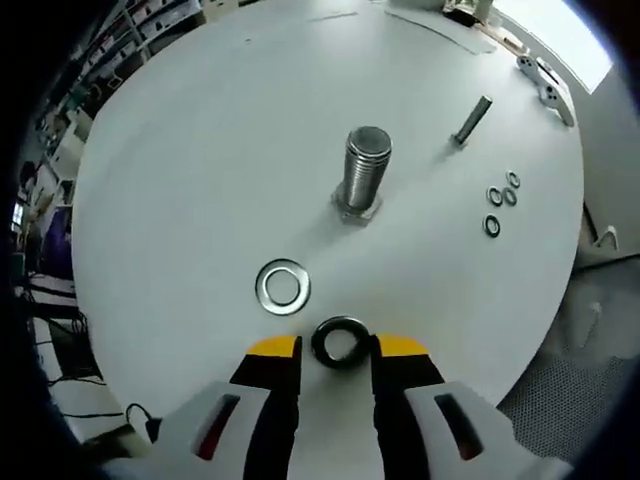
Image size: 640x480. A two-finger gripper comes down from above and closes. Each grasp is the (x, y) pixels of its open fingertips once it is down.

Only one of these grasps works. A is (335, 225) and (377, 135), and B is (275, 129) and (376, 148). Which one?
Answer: A

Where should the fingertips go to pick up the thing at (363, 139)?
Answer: [[308, 158], [418, 194]]

